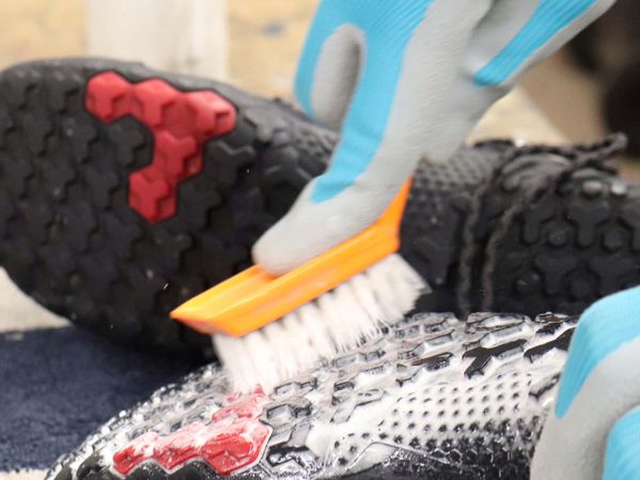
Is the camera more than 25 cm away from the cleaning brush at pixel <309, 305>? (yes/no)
Yes
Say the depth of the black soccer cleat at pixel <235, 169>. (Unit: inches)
Looks like 25.7 in.
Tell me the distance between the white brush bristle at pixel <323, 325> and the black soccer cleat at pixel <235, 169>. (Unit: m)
Close to 0.086 m.
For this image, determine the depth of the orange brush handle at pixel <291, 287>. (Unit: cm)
59.2 cm, roughly.
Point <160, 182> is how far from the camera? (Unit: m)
0.659 m from the camera.
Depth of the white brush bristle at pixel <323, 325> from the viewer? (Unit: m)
It's 0.595 m away.
